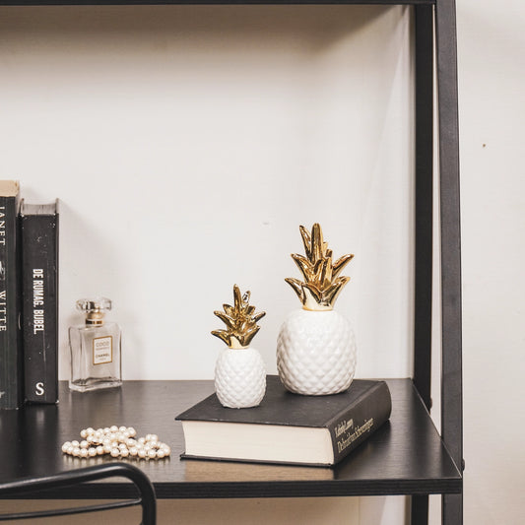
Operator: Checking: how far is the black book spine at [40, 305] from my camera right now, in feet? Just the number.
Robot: 4.4
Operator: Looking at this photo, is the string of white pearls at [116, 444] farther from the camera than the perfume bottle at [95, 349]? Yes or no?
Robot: No.
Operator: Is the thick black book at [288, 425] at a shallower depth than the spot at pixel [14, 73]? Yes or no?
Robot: Yes.
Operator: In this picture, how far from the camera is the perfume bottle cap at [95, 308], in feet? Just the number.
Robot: 4.6
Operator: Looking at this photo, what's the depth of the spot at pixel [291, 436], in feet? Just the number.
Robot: 3.9
